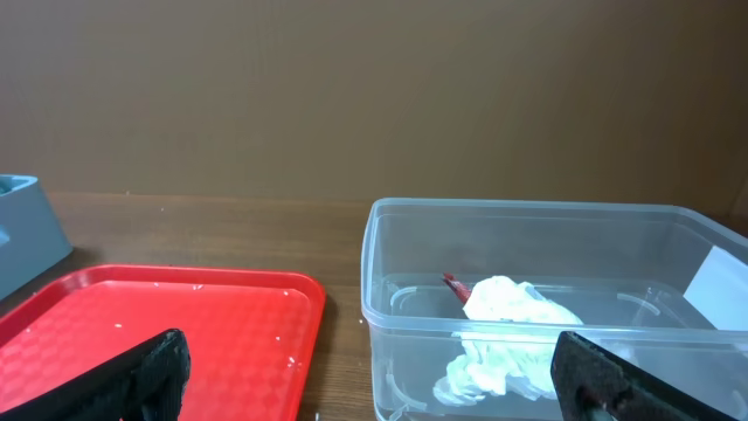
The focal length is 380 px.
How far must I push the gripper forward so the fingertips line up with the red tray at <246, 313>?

23.1 cm

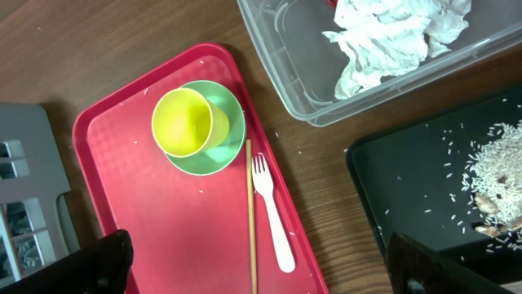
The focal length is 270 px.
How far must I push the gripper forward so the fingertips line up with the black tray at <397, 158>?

21.5 cm

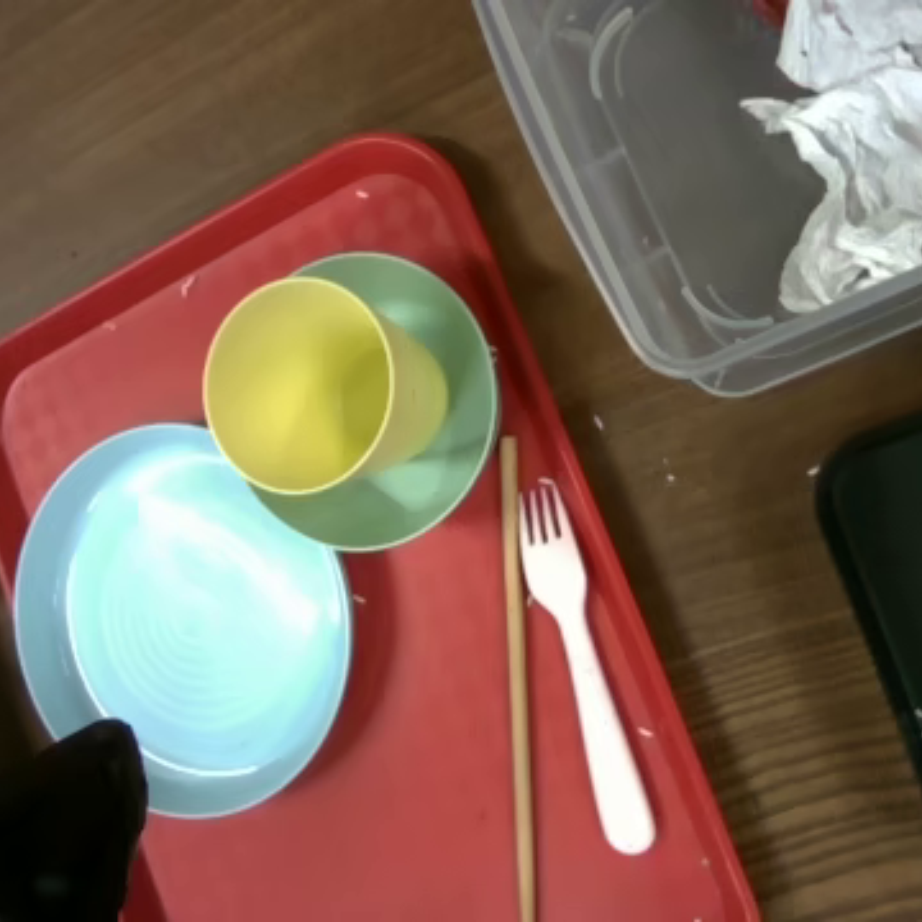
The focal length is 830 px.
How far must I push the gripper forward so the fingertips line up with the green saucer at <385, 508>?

22.9 cm

